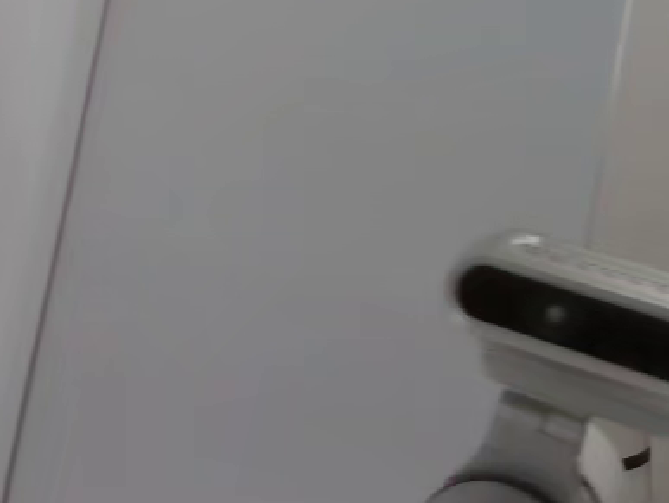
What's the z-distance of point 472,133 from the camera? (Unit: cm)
76.3
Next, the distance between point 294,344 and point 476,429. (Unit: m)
0.144
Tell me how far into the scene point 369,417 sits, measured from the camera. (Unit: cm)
75.5
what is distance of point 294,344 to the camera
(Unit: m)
0.769
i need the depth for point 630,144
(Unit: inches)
69.3
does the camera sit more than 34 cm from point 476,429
yes
